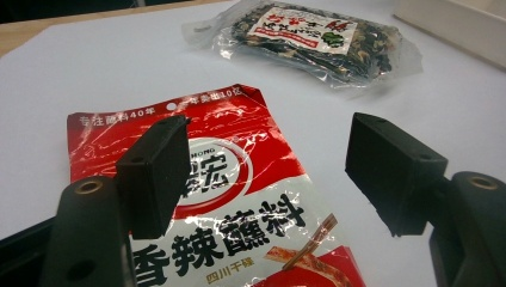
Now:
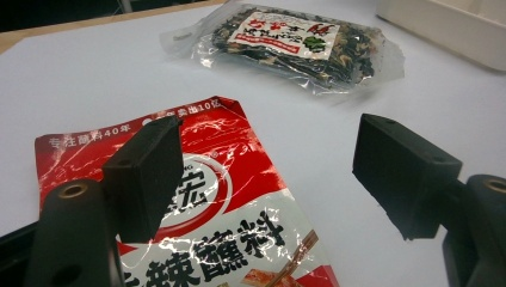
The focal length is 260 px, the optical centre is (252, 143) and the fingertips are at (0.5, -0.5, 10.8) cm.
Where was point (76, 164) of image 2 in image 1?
[103, 142]
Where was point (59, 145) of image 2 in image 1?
[88, 123]
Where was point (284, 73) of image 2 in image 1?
[303, 66]
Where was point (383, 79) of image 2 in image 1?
[401, 75]
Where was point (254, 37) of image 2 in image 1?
[273, 31]
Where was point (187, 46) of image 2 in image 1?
[207, 37]
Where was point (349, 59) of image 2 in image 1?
[366, 55]
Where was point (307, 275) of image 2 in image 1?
[328, 254]
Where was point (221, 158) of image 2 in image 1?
[242, 143]
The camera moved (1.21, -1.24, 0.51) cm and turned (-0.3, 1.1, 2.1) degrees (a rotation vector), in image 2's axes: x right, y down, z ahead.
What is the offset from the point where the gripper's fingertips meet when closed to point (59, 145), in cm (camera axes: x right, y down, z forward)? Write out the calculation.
Match in image 1: (88, 123)
Lens distortion: small
Corrected for the turn = (88, 123) rotated by (0.3, -1.1, -2.1) degrees = (80, 128)
Disparity in x = 80 - 59 = 21 px
Pixels from centre = 80 - 252 = -172 px
Depth = (focal length * move right - pixels from centre * move ahead) / disparity = (260 * 1.21 - (-172) * 0.51) / 21 = (314.6 - (-87.72)) / 21 = 402.32 / 21 = 19.2 cm
Right of the camera ≈ -14.5 cm
Down from the camera ≈ 0.1 cm
From the fingertips = (right, down, depth) - fingertips = (-14.5, 0.1, 19.2) - (0.5, -0.5, 10.8) = (-15.0, 0.6, 8.4) cm
Between the fingers? no
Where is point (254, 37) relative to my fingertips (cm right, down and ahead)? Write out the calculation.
Match in image 1: (273, 31)
Lens distortion: small
Corrected for the turn = (273, 31) rotated by (0.3, -1.1, -2.1) degrees = (264, 29)
Disparity in x = 264 - 254 = 10 px
Pixels from centre = 264 - 252 = 12 px
Depth = (focal length * move right - pixels from centre * move ahead) / disparity = (260 * 1.21 - 12 * 0.51) / 10 = (314.6 - 6.12) / 10 = 308.48 / 10 = 30.8 cm
Right of the camera = (x - centre x) * depth / focal length = (254 - 252) * 30.8 / 260 = 0.2 cm
Down from the camera = (y - centre y) * depth / focal length = (37 - 143) * 30.8 / 260 = -12.6 cm
From the fingertips = (right, down, depth) - fingertips = (0.2, -12.6, 30.8) - (0.5, -0.5, 10.8) = (-0.3, -12.1, 20.0) cm
Between the fingers? no
